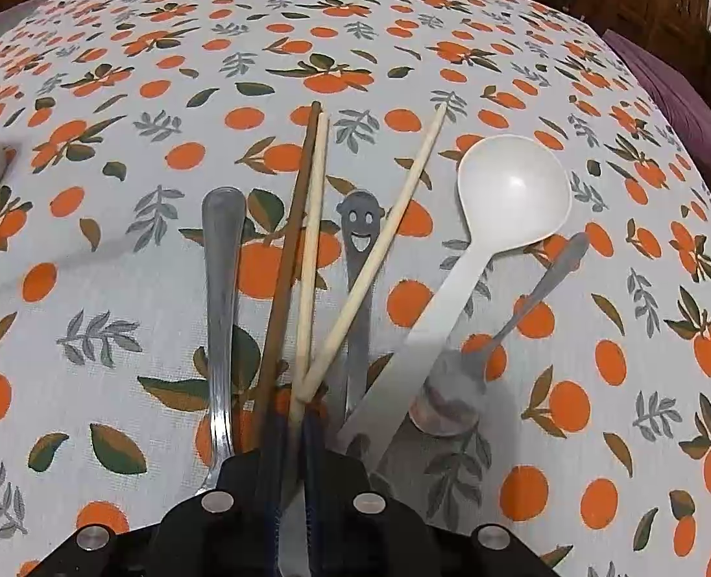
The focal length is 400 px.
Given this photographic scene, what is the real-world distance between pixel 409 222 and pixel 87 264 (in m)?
0.14

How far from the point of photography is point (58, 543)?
8.9cm

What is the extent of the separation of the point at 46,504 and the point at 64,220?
133 millimetres

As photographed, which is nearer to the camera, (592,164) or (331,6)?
(592,164)

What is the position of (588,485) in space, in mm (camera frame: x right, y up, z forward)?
(95, -73, 123)

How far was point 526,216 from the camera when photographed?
0.557 feet

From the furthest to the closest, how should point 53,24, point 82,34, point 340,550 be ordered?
point 53,24 → point 82,34 → point 340,550

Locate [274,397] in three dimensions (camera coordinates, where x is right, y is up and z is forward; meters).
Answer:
(-0.027, -0.036, 0.129)

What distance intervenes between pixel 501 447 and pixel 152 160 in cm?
20.5

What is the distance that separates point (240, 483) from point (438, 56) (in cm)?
30.0

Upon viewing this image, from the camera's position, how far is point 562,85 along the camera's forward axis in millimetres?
277

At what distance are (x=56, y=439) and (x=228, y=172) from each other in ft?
0.46

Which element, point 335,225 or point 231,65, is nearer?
point 335,225

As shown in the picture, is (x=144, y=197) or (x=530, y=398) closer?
(x=530, y=398)

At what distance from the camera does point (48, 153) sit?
18.1cm

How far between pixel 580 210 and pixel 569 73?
0.20 meters

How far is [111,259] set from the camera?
0.15m

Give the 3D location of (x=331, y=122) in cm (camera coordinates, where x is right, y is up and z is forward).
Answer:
(-1.0, 9.0, 20.3)

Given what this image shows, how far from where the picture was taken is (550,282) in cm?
16.7

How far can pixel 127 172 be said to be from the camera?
0.572 ft

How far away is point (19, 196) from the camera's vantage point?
0.16 m

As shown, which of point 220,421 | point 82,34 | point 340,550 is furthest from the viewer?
point 82,34

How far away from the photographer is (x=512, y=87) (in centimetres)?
25.4
